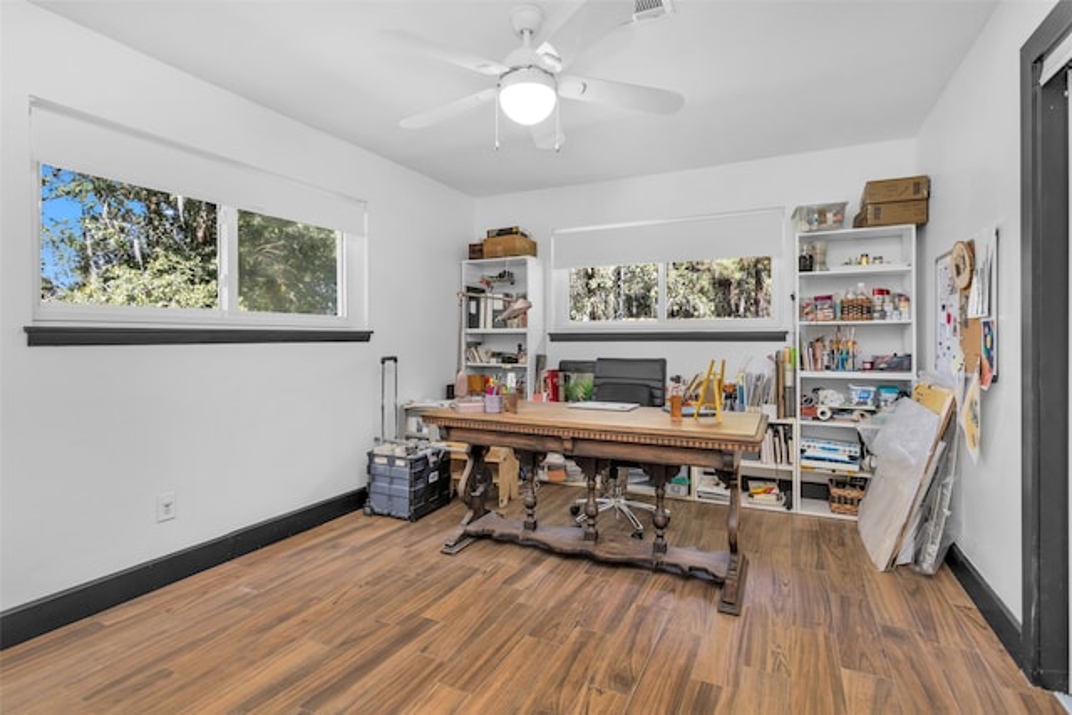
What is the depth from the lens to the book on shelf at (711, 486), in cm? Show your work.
Edge pixels: (693, 489), (729, 489)
Real size across the line of sight ≈ 26.7 cm
Apparent size = 729 - 693 = 36 px
Focal length ≈ 530 px
Depth = focal length · real size / apparent size = 530 · 26.7 / 36 = 393.1 cm
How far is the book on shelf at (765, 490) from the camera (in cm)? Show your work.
Edge pixels: (746, 491), (783, 492)
Real size across the line of sight ≈ 25.9 cm
Apparent size = √((783 - 746)² + (492 - 491)²) = 37 px
Depth = focal length · real size / apparent size = 530 · 25.9 / 37 = 371.0 cm
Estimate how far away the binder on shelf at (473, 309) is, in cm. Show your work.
Edge pixels: (475, 286), (475, 328)
Real size across the line of sight ≈ 38.5 cm
Apparent size = 328 - 286 = 42 px
Depth = focal length · real size / apparent size = 530 · 38.5 / 42 = 485.8 cm
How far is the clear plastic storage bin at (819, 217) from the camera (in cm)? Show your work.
Edge pixels: (791, 219), (846, 214)
Real size across the line of sight ≈ 36.7 cm
Apparent size = √((846 - 791)² + (219 - 214)²) = 55 px
Depth = focal length · real size / apparent size = 530 · 36.7 / 55 = 353.7 cm
